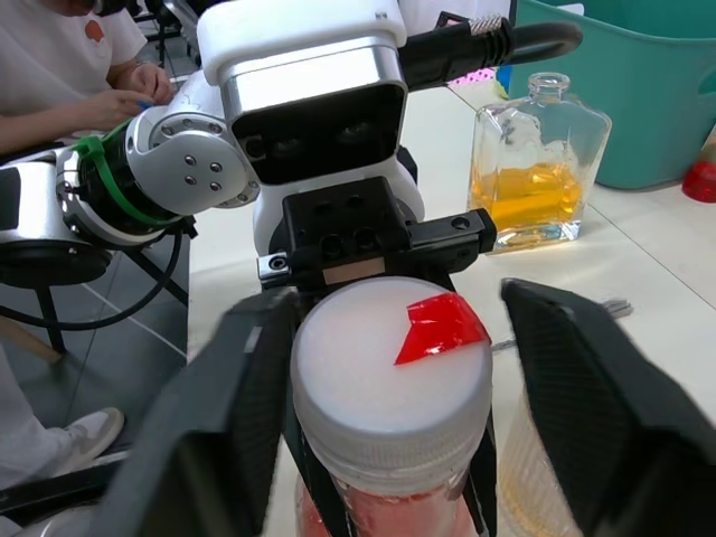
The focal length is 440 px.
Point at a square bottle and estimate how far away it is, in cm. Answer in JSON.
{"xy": [538, 162], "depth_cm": 35.6}
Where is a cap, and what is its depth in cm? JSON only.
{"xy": [391, 365], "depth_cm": 8.7}
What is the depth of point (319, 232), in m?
0.13
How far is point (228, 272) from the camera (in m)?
0.40
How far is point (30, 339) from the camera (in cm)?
119.2
